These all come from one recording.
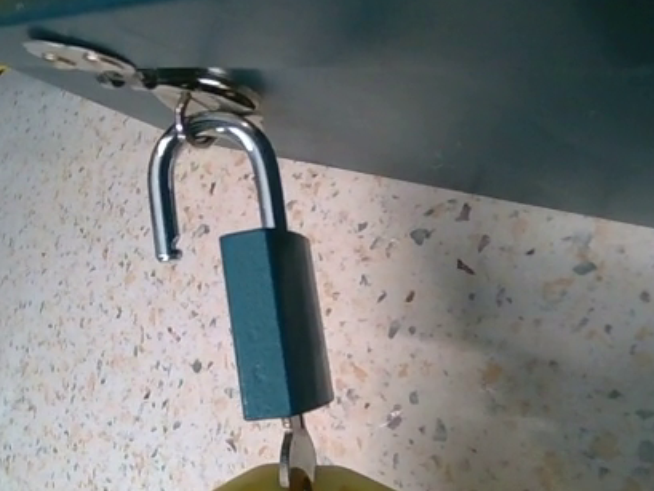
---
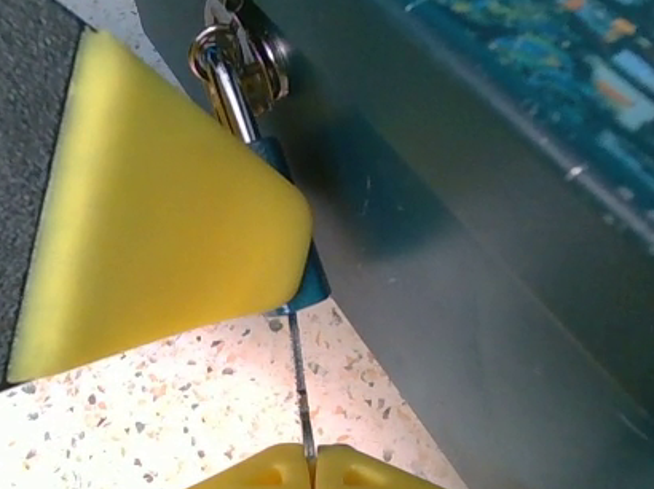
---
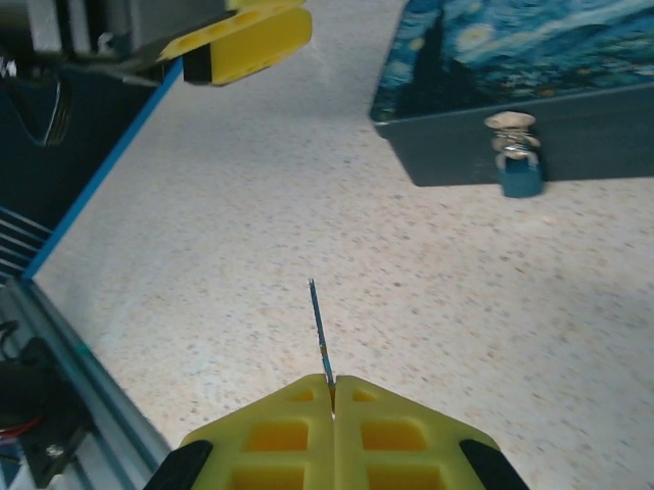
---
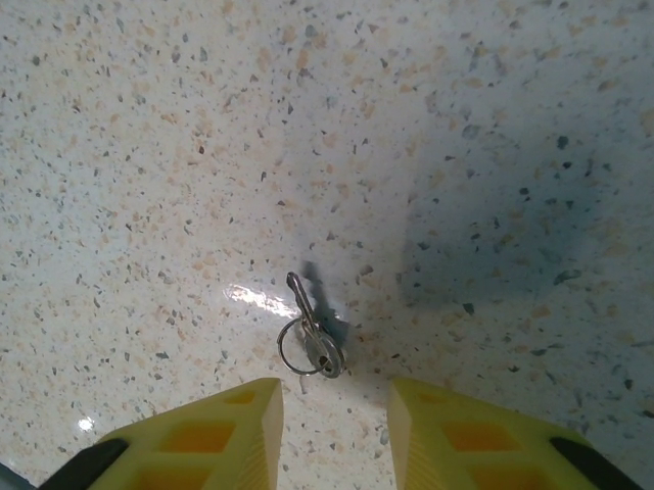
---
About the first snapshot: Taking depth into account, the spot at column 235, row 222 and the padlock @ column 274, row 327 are eight centimetres apart.
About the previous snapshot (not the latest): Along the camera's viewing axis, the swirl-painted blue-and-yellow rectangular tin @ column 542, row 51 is twenty-one centimetres out.
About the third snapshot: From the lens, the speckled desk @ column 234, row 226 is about forty centimetres away.
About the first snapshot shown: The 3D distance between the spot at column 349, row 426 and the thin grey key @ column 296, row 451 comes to four centimetres.
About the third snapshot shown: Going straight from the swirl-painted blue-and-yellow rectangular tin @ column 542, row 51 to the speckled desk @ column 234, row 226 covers thirty centimetres.
